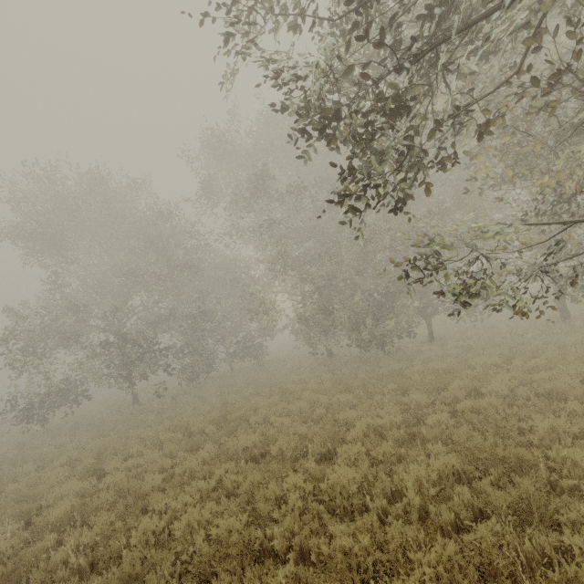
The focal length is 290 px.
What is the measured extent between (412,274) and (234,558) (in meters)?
13.8

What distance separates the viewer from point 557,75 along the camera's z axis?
10.4ft

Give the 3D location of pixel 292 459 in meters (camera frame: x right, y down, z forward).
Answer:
(0.01, 4.06, 7.08)

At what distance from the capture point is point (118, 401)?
2447 centimetres

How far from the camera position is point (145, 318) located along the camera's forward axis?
23125 millimetres

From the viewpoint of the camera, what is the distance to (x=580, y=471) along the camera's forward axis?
440 cm

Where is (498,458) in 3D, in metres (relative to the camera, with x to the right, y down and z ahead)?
(3.61, 2.91, 5.09)

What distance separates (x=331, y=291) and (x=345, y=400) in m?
7.24

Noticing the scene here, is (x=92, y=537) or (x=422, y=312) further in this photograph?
(x=422, y=312)

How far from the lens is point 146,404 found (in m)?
20.7

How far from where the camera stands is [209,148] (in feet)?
65.7

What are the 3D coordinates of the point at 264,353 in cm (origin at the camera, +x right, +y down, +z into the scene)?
(-260, 576, 2731)

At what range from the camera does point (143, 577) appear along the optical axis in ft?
14.9

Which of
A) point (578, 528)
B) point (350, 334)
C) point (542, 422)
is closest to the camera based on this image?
point (578, 528)

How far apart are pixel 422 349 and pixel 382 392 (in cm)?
704

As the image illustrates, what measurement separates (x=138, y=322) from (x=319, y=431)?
44.4ft

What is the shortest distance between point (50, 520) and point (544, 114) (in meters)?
15.1

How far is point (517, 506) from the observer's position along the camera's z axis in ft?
13.0

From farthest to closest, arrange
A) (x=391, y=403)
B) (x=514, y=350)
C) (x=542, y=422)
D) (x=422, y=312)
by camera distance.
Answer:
(x=422, y=312) → (x=514, y=350) → (x=391, y=403) → (x=542, y=422)

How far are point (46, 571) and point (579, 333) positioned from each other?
1724 cm

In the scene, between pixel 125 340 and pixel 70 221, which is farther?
pixel 70 221

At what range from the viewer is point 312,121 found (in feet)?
12.9

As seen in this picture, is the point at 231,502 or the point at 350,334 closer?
the point at 231,502
